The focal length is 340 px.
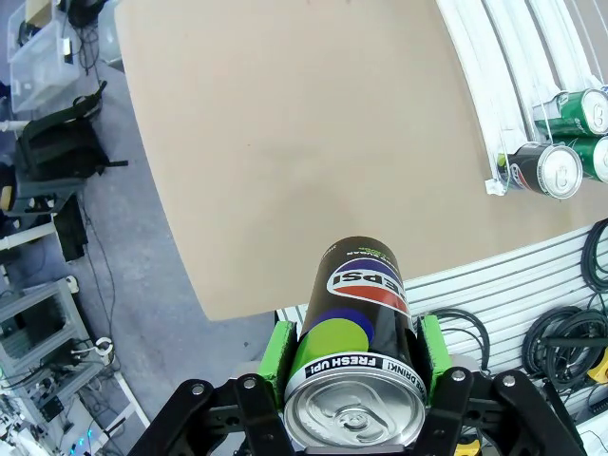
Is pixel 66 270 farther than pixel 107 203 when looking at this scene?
Yes

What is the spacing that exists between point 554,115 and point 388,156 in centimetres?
23.0

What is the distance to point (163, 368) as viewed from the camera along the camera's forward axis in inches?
69.92

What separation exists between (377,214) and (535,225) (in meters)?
0.242

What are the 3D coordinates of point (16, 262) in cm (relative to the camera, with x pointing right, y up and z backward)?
(-210.1, -23.1, -189.2)

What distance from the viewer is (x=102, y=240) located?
1641 millimetres

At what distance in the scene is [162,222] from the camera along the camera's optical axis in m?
1.533

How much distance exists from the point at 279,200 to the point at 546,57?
44.9cm

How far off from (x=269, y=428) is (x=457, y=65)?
46.9 cm

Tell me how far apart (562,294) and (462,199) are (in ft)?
1.306

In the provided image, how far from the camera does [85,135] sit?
4.493 ft

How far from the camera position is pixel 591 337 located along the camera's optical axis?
0.532 metres

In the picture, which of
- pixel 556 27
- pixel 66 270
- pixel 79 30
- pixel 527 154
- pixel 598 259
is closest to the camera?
pixel 527 154

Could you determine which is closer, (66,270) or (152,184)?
(152,184)

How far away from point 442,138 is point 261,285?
0.341 m

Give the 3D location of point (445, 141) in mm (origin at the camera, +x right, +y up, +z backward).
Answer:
(190, 120, -422)

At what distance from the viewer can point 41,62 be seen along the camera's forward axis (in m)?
1.376

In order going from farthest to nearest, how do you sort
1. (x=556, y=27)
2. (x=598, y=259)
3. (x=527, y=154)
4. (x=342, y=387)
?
(x=598, y=259) → (x=556, y=27) → (x=527, y=154) → (x=342, y=387)

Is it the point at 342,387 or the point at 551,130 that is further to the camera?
the point at 551,130

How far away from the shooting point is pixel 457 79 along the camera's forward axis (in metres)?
0.397

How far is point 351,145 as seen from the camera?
17.68 inches

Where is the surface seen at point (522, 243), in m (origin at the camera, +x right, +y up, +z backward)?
(0.324, -0.018, -0.433)

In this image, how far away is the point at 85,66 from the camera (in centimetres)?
144.0
